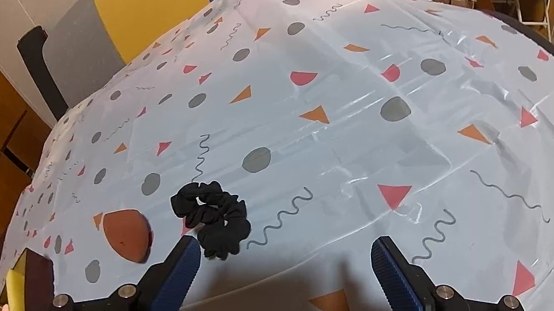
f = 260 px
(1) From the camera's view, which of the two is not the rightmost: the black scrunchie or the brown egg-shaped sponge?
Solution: the brown egg-shaped sponge
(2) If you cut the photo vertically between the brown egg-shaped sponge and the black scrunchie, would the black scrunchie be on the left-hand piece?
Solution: no
